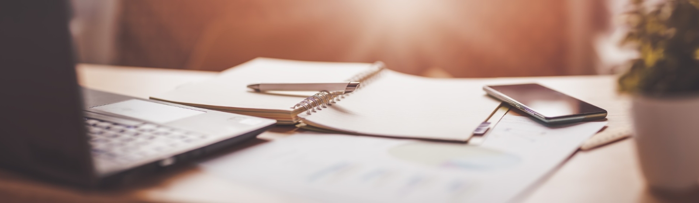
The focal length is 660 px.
**Question:** In this picture, how far from the camera is the spiral notebook located at column 347, row 111? Roughly is fine.
**Answer:** about 56 cm

**Question:** which one closer to camera, the laptop trackpad located at column 147, row 110 or the laptop keyboard located at column 135, row 141?
**Answer:** the laptop keyboard

